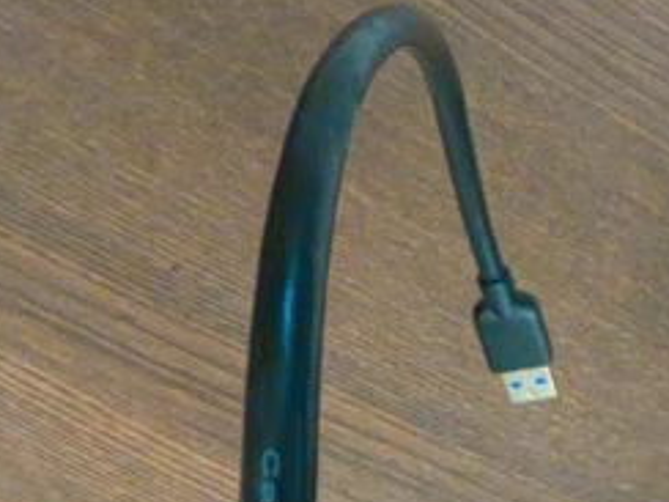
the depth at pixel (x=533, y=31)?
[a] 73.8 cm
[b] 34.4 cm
b

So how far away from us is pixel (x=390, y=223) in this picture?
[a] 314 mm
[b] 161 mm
a

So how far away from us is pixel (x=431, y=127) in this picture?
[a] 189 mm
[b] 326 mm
b

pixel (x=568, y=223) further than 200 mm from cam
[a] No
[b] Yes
b

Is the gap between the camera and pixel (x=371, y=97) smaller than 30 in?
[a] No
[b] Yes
b

